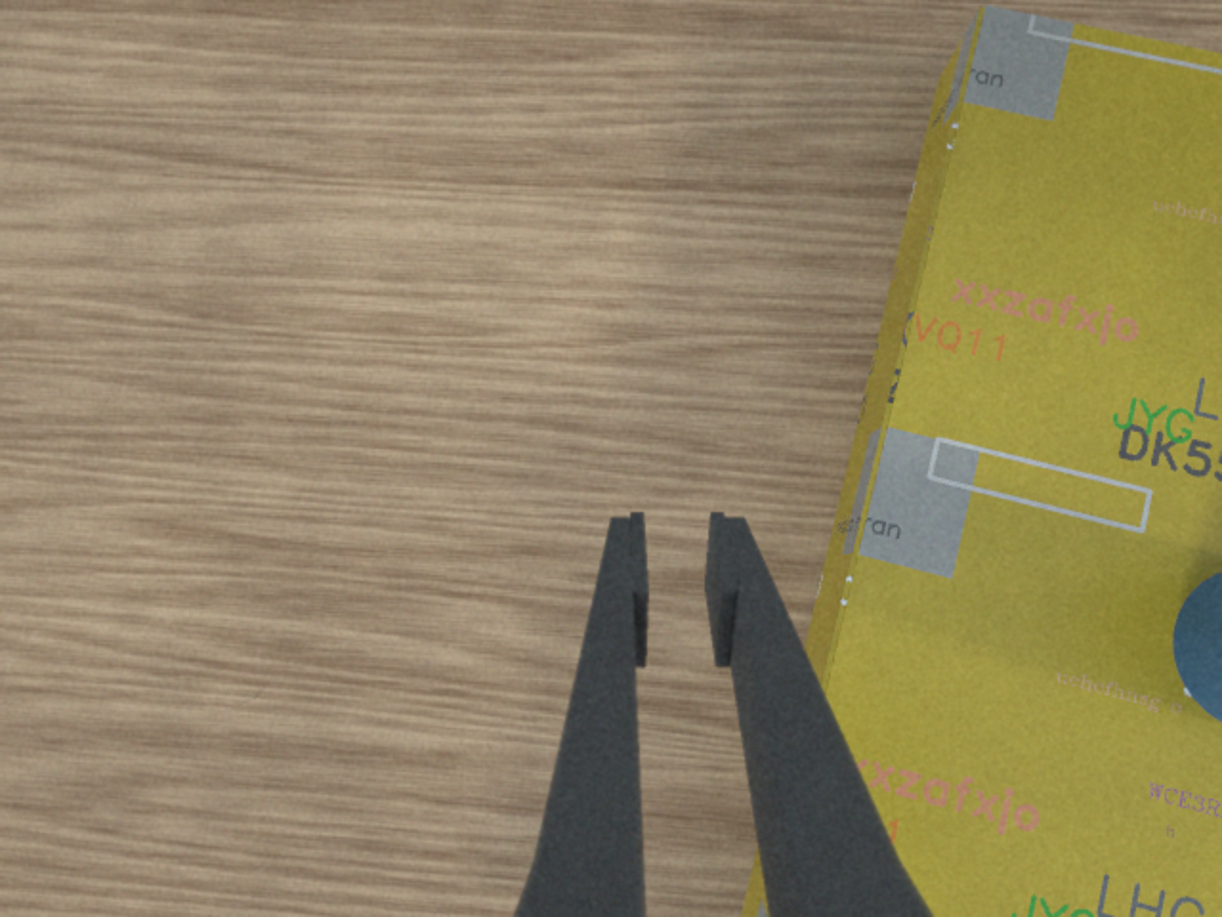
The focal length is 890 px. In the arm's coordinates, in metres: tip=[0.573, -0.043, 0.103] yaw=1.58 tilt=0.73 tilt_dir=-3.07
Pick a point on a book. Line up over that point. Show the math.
Book: at (1041, 488)
Where the gripper would land if lowered vertically: (668, 558)
Gap right in the picture ≈ 0.075 m
Gap up in the picture ≈ 0.013 m
Picture right, in the arm's axes = (cos(yaw), sin(yaw)) = (cos(1.58), sin(1.58)) = (-0.009, 1.000)
Picture up, in the arm's axes = (-sin(yaw), cos(yaw)) = (-1.000, -0.009)
Move = gap right × picture right + gap up × picture up = 0.075 × (-0.009, 1.000) + 0.013 × (-1.000, -0.009) = (-0.014, 0.075) m
New position = tip + move = (0.573, -0.043) + (-0.014, 0.075) = (0.559, 0.032) m
Length of the move = √((-0.014)² + 0.075²) = 0.076 m
Already lined up (within 0.02 m)? 0.076 ≥ 0.02, so no
